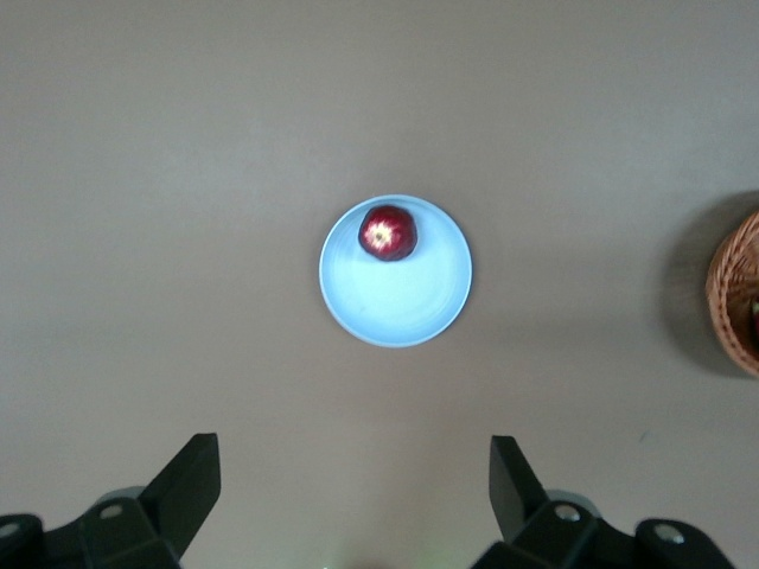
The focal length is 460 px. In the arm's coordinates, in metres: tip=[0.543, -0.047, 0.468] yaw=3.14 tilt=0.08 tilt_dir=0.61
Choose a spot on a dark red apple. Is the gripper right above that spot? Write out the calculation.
Dark red apple: at (388, 228)
Going straight down, the gripper lands at: (399, 288)
Gap right in the image ≈ -0.008 m
Gap up in the image ≈ 0.082 m
Image right, in the arm's axes = (cos(yaw), sin(yaw)) = (cos(3.14), sin(3.14)) = (-1.000, 0.002)
Image up, in the arm's axes = (-sin(yaw), cos(yaw)) = (-0.002, -1.000)
Move = gap right × image right + gap up × image up = -0.008 × (-1.000, 0.002) + 0.082 × (-0.002, -1.000) = (0.008, -0.082) m
Target = tip + move = (0.543, -0.047) + (0.008, -0.082) = (0.551, -0.129) m
Distance to move = √(0.008² + (-0.082)²) = 0.082 m
Lined up (within 0.02 m)? 0.082 ≥ 0.02, so no
